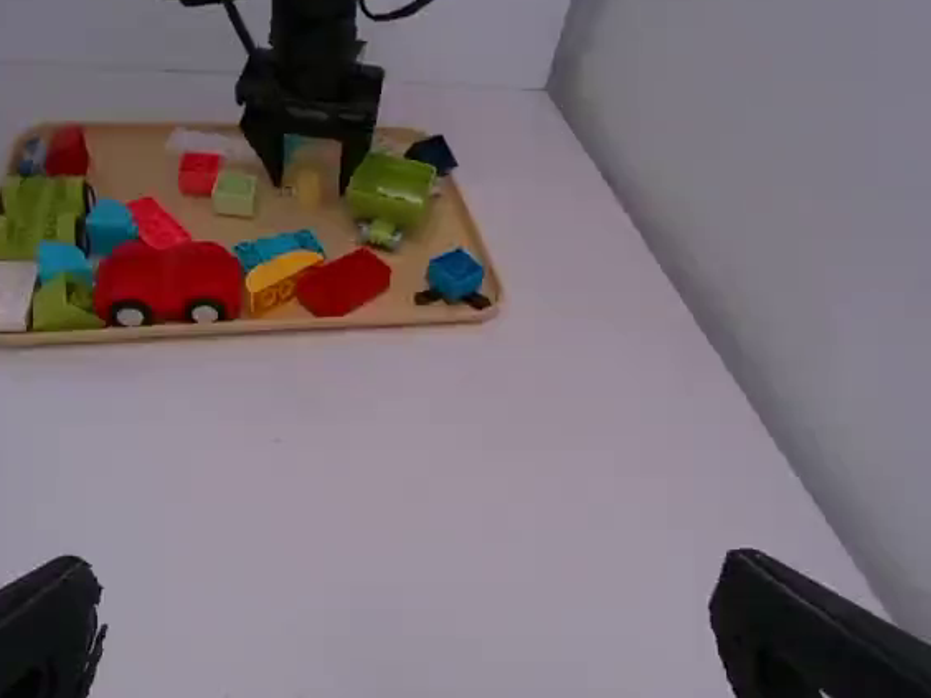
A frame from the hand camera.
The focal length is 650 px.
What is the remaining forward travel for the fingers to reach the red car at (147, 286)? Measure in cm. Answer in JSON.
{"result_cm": 33.1}
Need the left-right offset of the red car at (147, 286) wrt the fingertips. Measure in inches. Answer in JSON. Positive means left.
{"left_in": 6.8}
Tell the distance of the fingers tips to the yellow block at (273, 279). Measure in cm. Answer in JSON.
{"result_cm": 37.3}
